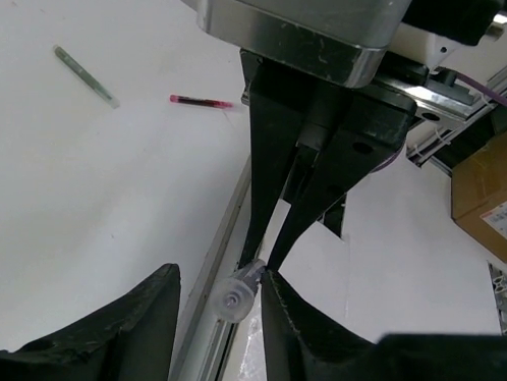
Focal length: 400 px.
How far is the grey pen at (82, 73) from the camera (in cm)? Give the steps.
Physical size ≈ 11.8 cm
Opposite edges: (54, 47), (117, 106)
Size in pixels = √((117 - 54)² + (106 - 47)²) = 86 px
Depth = focal length · physical size / size in pixels = 400 · 11.8 / 86 = 54.9 cm
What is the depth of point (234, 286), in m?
0.134
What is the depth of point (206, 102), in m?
0.649
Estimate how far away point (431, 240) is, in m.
0.775
